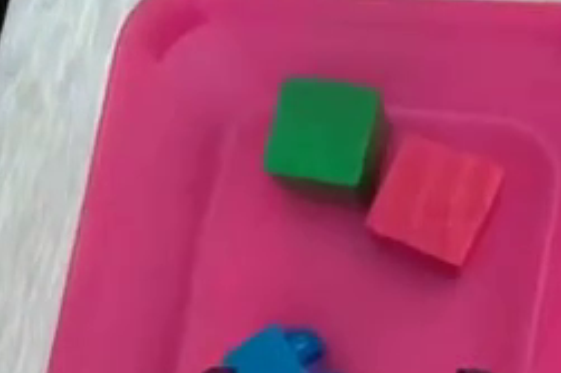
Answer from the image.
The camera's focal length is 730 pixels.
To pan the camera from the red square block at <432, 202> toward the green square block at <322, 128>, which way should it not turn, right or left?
right
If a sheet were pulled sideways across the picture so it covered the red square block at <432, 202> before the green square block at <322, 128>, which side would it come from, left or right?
right
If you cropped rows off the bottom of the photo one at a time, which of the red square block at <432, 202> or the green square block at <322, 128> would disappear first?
the red square block
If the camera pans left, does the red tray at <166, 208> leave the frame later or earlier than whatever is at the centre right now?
later
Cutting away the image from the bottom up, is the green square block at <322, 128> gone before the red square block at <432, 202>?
no
